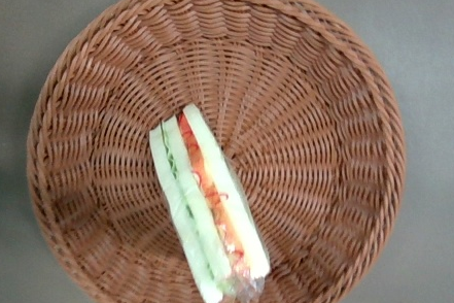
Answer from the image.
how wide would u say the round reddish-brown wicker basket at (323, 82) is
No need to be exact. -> Approximately 29 centimetres.
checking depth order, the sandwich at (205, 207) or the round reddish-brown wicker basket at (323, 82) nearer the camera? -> The sandwich.
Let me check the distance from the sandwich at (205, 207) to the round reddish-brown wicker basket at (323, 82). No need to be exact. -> Approximately 15 centimetres.
